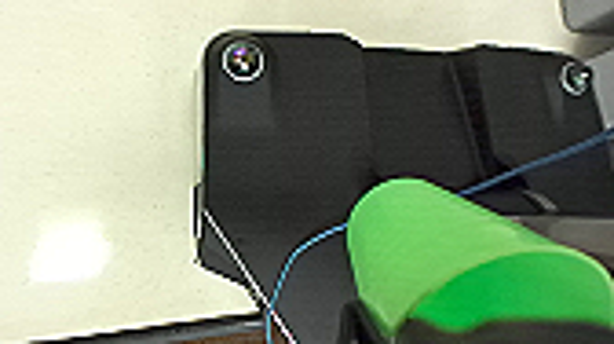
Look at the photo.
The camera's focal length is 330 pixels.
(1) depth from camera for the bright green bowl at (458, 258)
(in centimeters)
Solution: 16.9
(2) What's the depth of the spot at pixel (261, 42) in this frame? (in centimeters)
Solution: 45.2
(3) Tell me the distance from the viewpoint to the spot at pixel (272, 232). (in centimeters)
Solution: 40.5
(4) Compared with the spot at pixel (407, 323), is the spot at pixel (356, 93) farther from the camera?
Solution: yes
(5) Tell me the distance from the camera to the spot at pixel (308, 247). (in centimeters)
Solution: 40.6
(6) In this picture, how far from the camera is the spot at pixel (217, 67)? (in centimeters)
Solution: 43.6
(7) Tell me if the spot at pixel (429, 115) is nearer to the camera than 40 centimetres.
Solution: no
